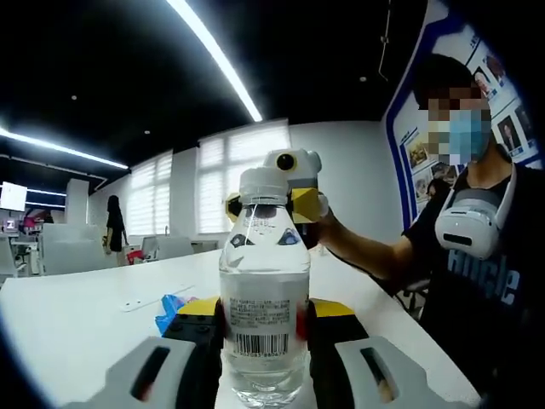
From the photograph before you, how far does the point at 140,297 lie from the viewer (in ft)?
1.150

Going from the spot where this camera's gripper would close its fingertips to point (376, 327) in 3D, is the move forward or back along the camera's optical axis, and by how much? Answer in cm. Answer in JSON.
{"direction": "forward", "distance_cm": 8.6}

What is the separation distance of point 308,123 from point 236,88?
126.7 centimetres

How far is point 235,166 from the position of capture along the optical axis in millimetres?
2713

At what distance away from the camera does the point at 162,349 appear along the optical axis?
48mm

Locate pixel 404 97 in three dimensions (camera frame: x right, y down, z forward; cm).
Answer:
(159.6, -143.2, 137.1)

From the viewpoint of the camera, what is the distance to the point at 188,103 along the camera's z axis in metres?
2.119

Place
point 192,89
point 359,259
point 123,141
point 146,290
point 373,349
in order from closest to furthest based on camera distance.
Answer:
point 373,349
point 359,259
point 146,290
point 192,89
point 123,141

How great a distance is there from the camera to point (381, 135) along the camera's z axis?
2.194 meters

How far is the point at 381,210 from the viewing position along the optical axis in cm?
214.0

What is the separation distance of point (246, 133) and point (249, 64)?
4.085ft

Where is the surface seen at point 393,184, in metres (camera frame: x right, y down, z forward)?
(1.734, -0.454, 2.114)

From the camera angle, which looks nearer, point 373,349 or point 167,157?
point 373,349

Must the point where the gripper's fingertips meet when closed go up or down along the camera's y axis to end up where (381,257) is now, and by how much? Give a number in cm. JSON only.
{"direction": "down", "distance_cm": 3.0}

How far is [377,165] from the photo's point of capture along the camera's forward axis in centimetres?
219.2

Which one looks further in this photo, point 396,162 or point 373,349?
point 396,162

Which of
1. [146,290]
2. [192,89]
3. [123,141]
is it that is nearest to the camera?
[146,290]

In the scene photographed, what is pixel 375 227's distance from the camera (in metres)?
2.152

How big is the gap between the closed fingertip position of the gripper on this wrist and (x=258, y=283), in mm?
46

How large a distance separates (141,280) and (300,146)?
2528 millimetres

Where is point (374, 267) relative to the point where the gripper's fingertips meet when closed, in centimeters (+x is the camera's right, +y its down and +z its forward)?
(20.1, 4.7, 17.5)

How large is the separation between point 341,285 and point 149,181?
3.982 meters

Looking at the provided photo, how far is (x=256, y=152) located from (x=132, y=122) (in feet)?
7.563

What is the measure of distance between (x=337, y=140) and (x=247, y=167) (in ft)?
4.668

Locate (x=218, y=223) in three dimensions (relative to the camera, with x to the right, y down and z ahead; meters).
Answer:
(-0.816, 0.110, 2.700)

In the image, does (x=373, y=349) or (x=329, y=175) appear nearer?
(x=373, y=349)

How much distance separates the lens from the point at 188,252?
60.81 inches
